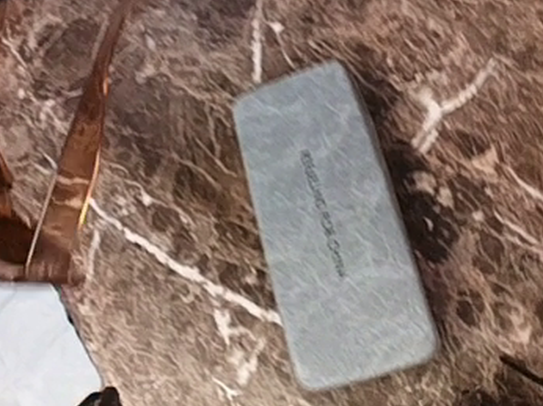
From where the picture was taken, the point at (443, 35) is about 29.4 centimetres away.
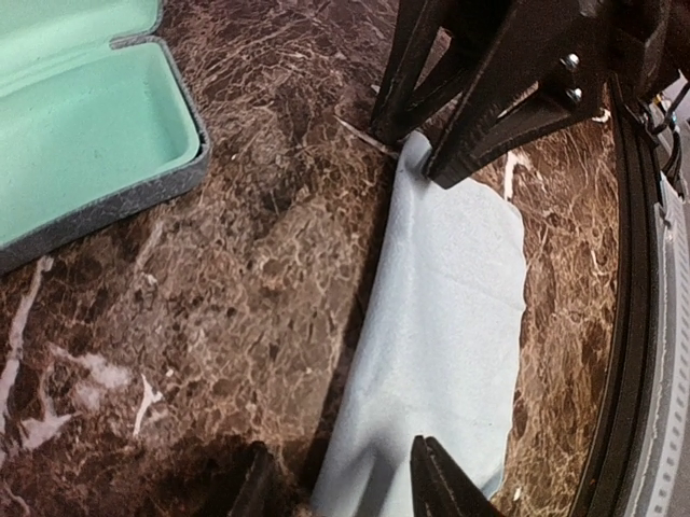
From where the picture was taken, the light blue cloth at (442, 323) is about 12.6 centimetres away.
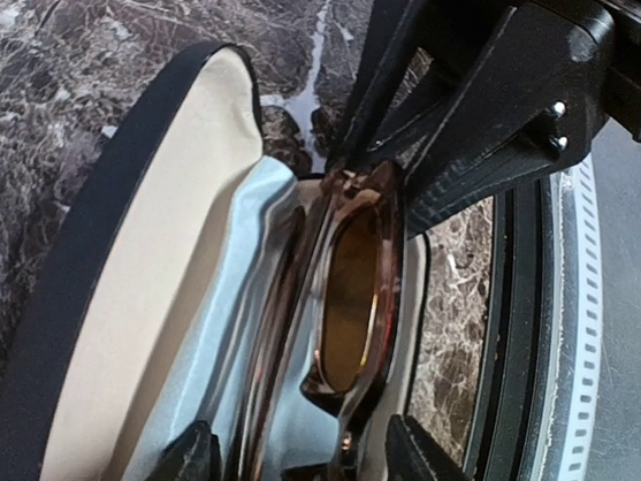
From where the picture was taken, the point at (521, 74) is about 7.8 centimetres away.
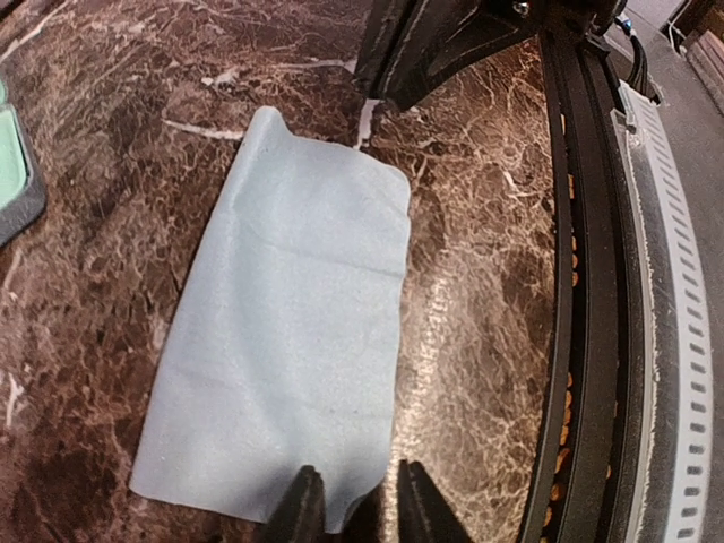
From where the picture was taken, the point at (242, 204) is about 13.0 centimetres away.
